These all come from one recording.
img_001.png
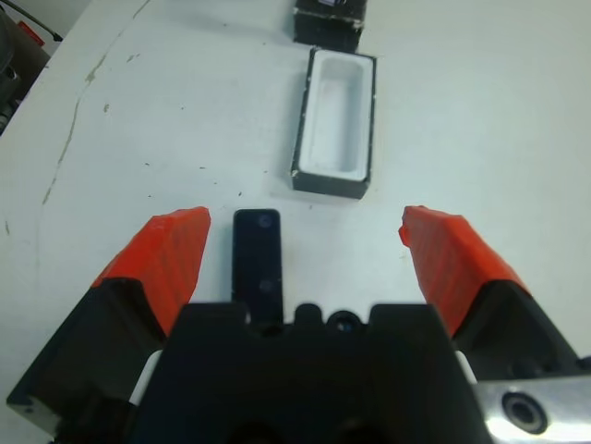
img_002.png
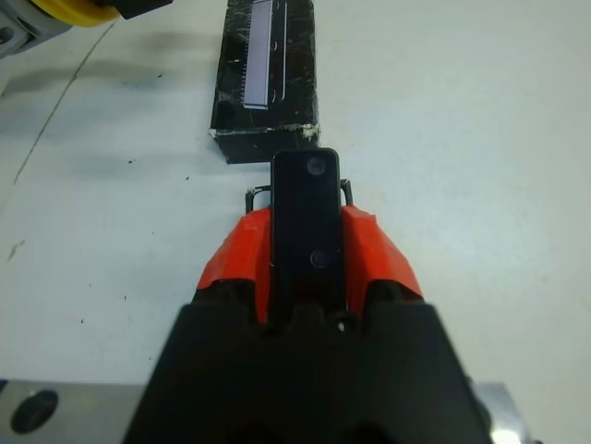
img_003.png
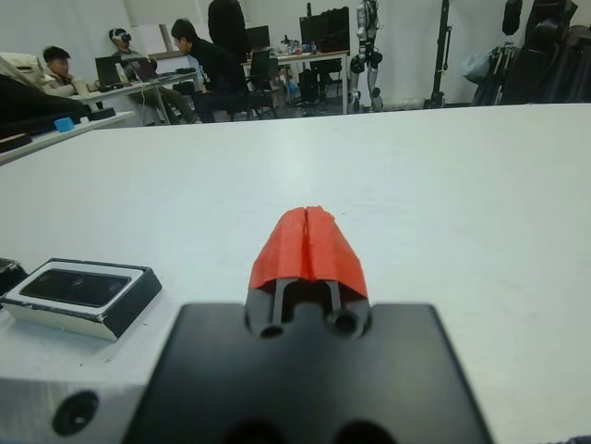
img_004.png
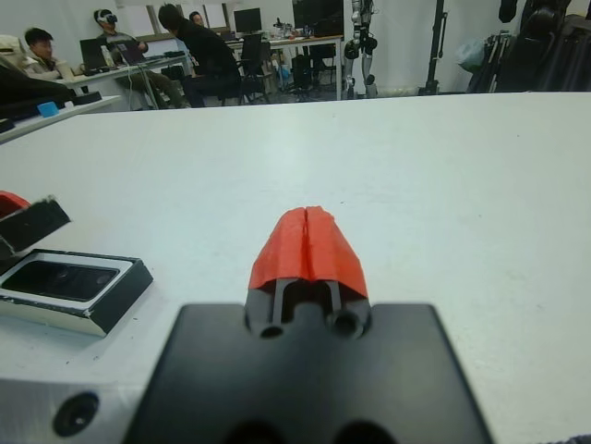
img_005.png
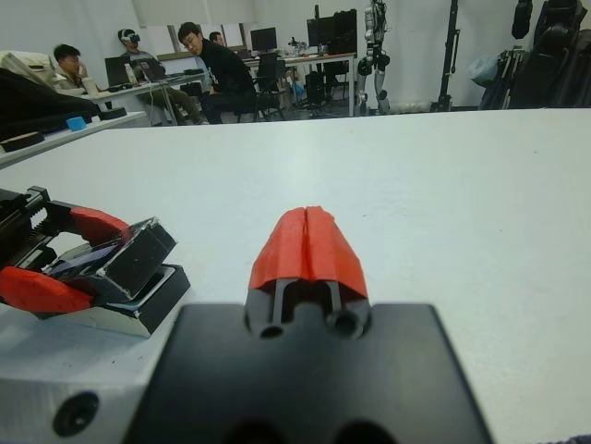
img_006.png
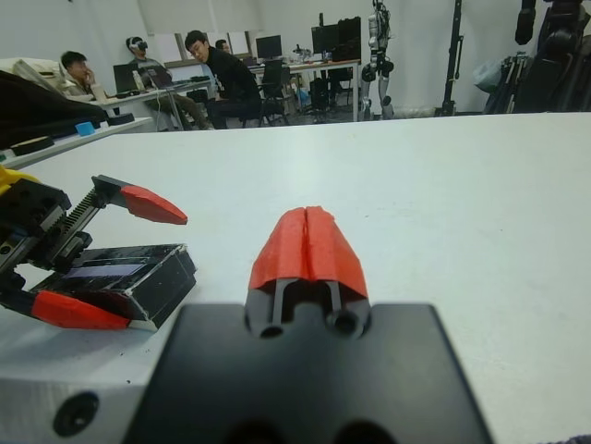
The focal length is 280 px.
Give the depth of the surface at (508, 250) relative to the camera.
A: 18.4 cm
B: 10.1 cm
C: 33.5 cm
A
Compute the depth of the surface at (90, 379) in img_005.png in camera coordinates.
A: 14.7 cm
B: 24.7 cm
A
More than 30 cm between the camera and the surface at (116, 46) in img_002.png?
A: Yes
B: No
B
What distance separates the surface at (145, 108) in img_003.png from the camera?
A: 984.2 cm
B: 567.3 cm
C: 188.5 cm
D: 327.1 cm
D
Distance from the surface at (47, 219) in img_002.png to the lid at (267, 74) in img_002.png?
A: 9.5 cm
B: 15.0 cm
B
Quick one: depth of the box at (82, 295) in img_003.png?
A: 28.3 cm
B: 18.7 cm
B
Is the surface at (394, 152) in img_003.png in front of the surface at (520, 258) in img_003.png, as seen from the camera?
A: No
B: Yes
A
